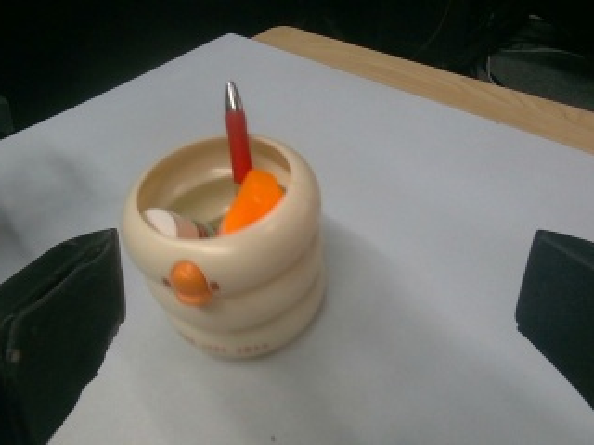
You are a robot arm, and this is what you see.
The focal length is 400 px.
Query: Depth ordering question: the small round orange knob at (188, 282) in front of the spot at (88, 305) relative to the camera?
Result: no
